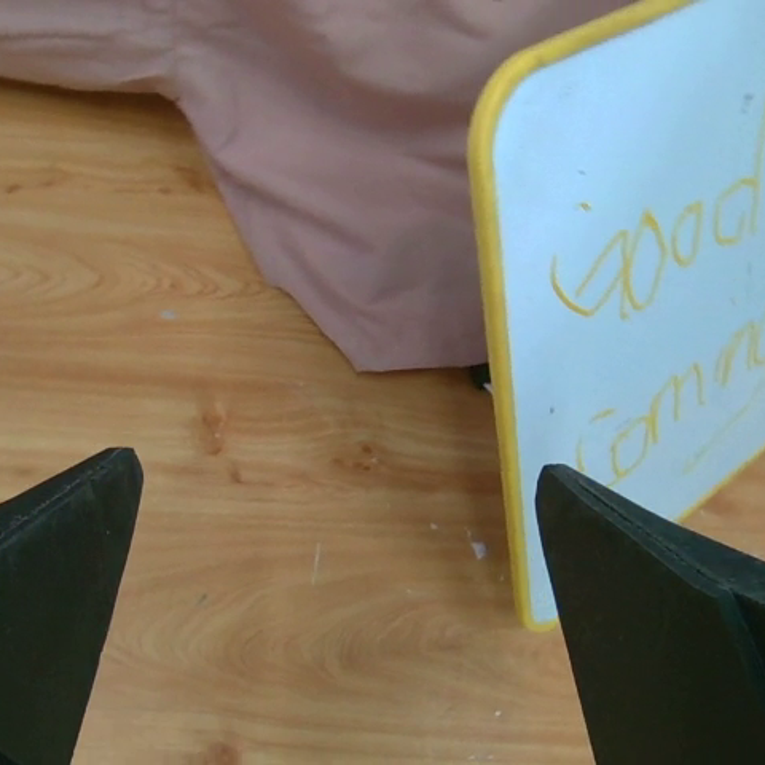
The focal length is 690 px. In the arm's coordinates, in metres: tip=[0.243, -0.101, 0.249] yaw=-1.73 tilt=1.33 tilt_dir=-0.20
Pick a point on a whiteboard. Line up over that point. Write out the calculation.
Whiteboard: at (737, 273)
Going straight down, the gripper lands at: (266, 622)
Error right in the picture ≈ 0.194 m
Error up in the picture ≈ 0.140 m
Picture right, in the arm's axes = (cos(yaw), sin(yaw)) = (cos(-1.73), sin(-1.73)) = (-0.159, -0.987)
Picture up, in the arm's axes = (-sin(yaw), cos(yaw)) = (0.987, -0.159)
Move = error right * picture right + error up * picture up = 0.194 * (-0.159, -0.987) + 0.140 * (0.987, -0.159) = (0.107, -0.214) m
Target = tip + move = (0.243, -0.101) + (0.107, -0.214) = (0.350, -0.315) m
Distance to move = sqrt(0.107^2 + (-0.214)^2) = 0.239 m
Lined up to begin with (within 0.02 m)? 0.239 >= 0.02, so no
